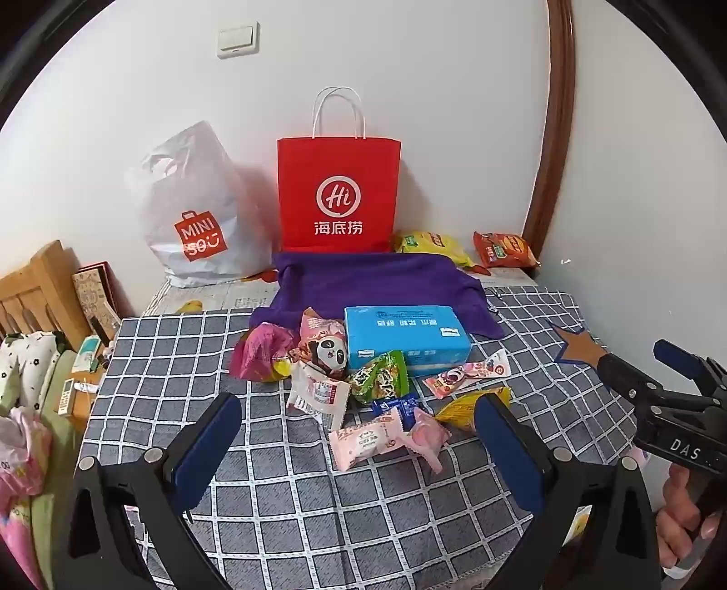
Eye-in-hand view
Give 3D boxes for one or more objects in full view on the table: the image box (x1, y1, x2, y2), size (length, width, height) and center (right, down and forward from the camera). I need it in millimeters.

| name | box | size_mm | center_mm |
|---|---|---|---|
| pink snack packet | [401, 407, 451, 474] | [61, 48, 45] | [65, 146, 249] |
| pink snack packet | [329, 408, 405, 472] | [74, 42, 29] | [6, 146, 255] |
| panda snack packet | [287, 361, 350, 433] | [71, 31, 52] | [-51, 110, 282] |
| green snack packet | [348, 350, 408, 403] | [68, 41, 47] | [15, 101, 306] |

